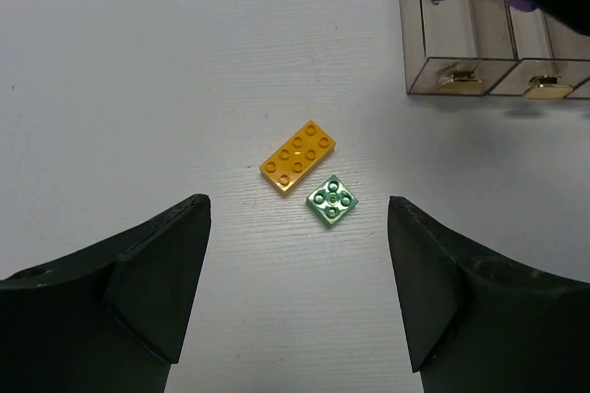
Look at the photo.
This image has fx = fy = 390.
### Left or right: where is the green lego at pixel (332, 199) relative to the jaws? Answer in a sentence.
The lateral correction needed for the green lego at pixel (332, 199) is to the right.

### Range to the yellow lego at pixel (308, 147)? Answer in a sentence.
The distance between the camera and the yellow lego at pixel (308, 147) comes out to 34.1 cm.

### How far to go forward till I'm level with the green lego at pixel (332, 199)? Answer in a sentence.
The approach depth from the fingertips to the green lego at pixel (332, 199) is about 10.2 cm.

